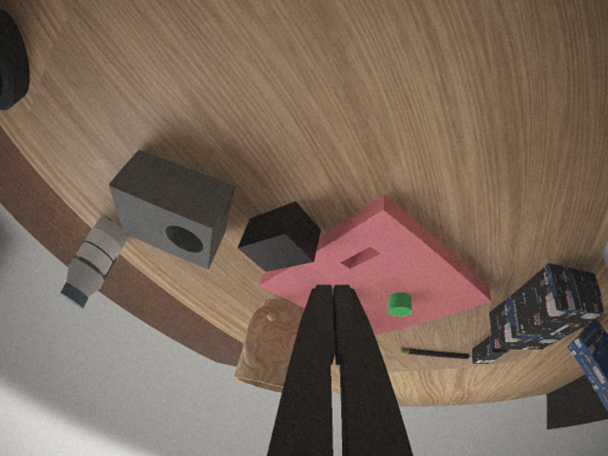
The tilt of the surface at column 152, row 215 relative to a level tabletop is 0 deg.
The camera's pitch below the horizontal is 38 deg.
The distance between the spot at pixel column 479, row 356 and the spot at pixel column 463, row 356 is 1.9 inches.
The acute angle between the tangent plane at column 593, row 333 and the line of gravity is 0 deg.
